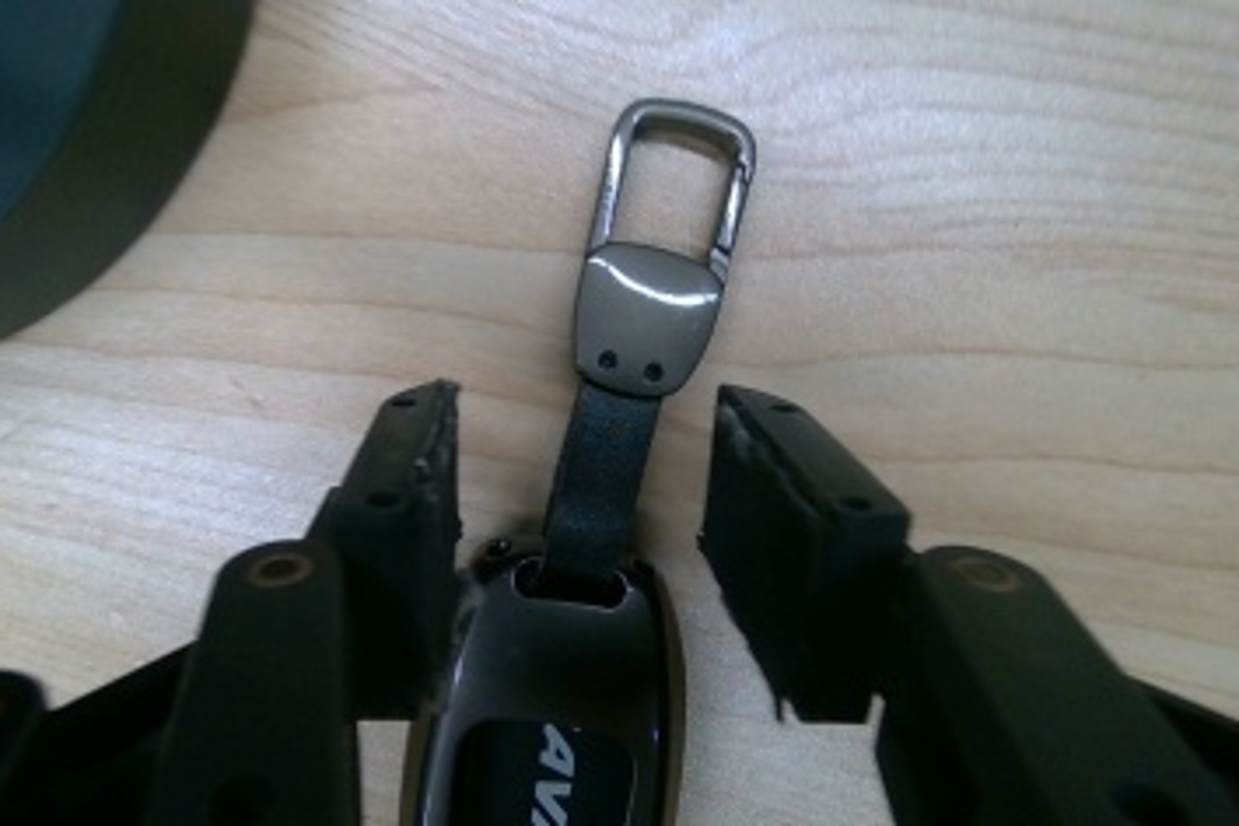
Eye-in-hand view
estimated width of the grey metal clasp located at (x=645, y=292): 2.1 centimetres.
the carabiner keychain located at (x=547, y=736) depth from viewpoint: 8.8 centimetres.
